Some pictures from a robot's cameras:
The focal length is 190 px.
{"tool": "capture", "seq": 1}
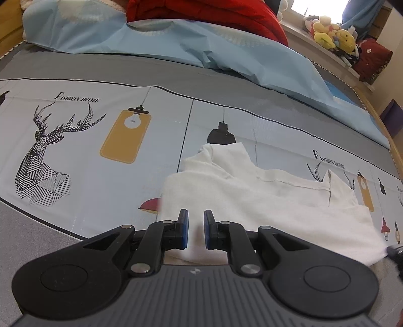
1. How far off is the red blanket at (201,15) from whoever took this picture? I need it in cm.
42.0 cm.
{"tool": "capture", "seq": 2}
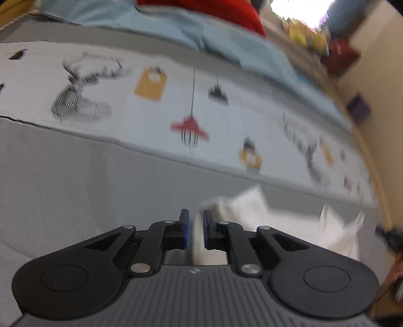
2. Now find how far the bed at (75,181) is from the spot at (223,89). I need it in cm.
42.8 cm.
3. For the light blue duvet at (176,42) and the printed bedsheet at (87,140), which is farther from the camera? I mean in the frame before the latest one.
The light blue duvet.
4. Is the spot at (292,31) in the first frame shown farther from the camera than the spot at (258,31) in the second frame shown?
Yes.
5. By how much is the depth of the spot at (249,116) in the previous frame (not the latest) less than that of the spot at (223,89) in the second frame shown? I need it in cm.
8.4 cm.
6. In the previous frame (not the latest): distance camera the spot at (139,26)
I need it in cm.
45.6 cm.
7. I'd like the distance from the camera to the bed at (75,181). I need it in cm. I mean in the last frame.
21.9 cm.
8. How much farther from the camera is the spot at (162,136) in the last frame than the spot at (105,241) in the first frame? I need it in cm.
23.5 cm.
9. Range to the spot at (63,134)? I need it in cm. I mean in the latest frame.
24.1 cm.
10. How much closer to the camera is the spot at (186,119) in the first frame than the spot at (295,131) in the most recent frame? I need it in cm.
18.2 cm.
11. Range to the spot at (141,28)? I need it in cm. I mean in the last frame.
49.5 cm.
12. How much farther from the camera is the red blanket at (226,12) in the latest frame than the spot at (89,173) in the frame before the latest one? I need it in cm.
26.6 cm.
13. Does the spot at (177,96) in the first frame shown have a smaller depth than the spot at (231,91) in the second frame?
Yes.
